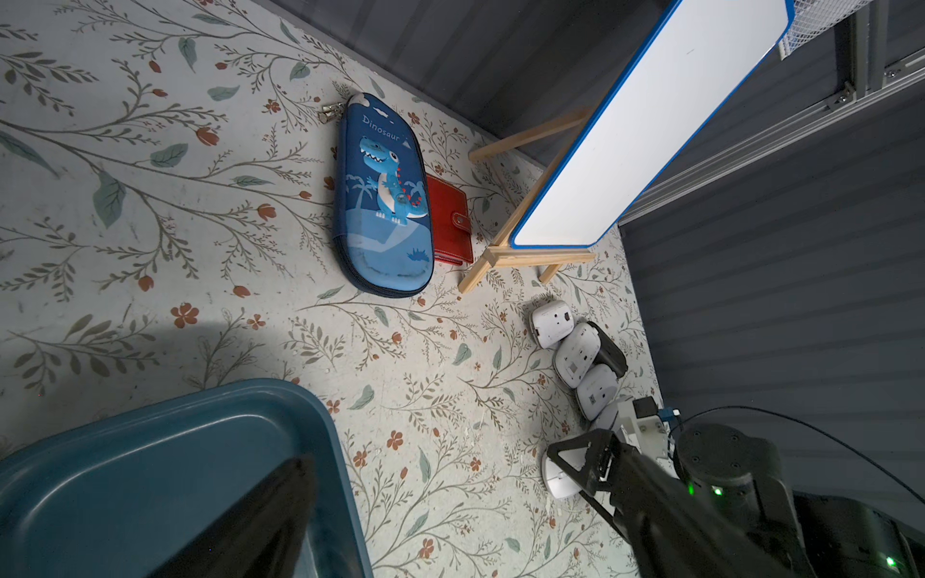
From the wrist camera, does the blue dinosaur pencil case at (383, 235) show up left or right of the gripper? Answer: For the blue dinosaur pencil case, it's left.
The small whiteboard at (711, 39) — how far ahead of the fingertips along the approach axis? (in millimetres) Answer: Around 284 millimetres to go.
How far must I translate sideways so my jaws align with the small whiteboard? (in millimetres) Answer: I'd say 219 millimetres to the right.
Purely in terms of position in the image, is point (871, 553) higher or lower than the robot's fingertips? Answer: Point (871, 553) is lower in the image.
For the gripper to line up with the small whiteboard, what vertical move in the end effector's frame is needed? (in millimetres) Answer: You need 143 millimetres up.
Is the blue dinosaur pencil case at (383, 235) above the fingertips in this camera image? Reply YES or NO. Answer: YES.
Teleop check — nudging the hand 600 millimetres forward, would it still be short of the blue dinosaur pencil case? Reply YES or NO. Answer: NO
